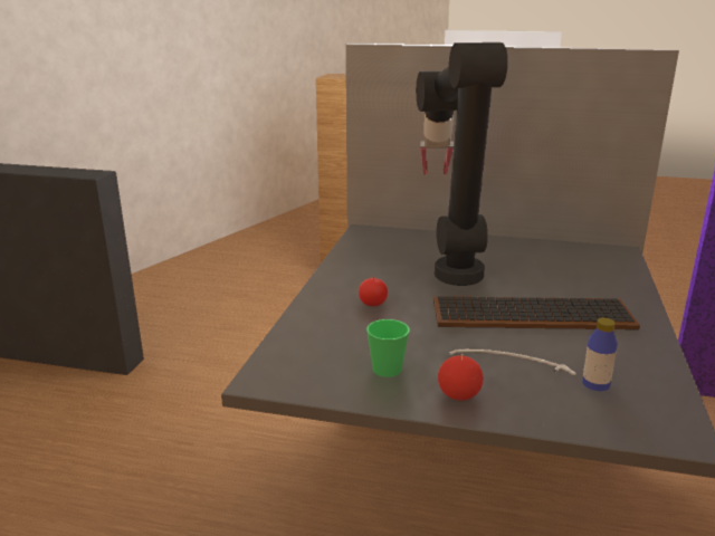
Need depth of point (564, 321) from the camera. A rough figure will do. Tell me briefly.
Approximately 1.4 meters.
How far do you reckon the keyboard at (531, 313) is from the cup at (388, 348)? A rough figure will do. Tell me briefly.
roughly 0.4 meters
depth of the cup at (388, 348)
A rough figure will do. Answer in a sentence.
The cup at (388, 348) sits about 1.2 meters away.
